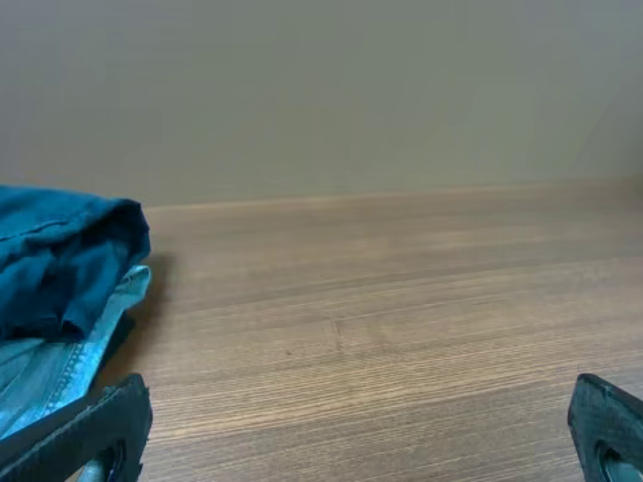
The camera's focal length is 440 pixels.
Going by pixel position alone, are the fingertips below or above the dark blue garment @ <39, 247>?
Below.
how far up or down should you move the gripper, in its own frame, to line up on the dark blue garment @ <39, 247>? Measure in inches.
2.5 inches down.
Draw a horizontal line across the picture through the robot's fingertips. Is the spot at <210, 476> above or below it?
Below.
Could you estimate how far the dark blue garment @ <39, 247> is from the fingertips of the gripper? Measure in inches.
About 12.1 inches.
